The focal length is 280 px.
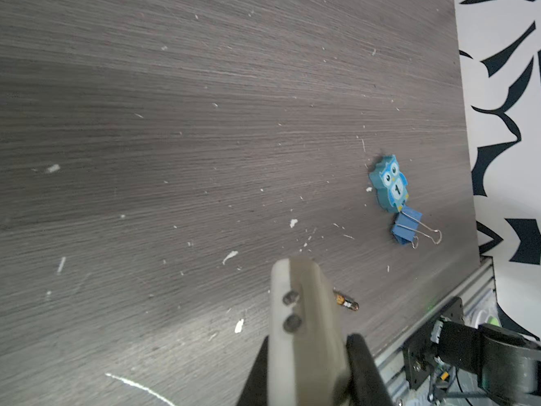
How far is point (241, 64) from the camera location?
0.27 meters

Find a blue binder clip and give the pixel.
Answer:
(408, 226)

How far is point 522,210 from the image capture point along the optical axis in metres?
0.54

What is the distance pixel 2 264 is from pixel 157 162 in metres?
0.10

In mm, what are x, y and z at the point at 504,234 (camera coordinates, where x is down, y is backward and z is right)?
(69, -574, 549)

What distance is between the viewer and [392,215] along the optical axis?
0.39 m

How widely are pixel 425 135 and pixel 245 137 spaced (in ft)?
1.18

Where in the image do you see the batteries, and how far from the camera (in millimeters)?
(346, 302), 326 millimeters

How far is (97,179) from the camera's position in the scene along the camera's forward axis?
209mm

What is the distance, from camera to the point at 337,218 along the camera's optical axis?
1.089 ft

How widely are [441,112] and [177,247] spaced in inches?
20.57

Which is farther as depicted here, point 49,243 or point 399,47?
point 399,47

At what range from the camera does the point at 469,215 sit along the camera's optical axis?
0.55 meters

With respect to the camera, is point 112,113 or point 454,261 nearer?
point 112,113

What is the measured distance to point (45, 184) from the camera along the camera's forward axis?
195mm

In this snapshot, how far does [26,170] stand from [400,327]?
443mm

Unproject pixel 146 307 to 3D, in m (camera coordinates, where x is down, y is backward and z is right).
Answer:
(0.072, -0.223, -0.090)

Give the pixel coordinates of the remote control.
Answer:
(303, 344)

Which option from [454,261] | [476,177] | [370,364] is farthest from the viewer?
[476,177]

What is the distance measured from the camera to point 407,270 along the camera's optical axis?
0.41 m
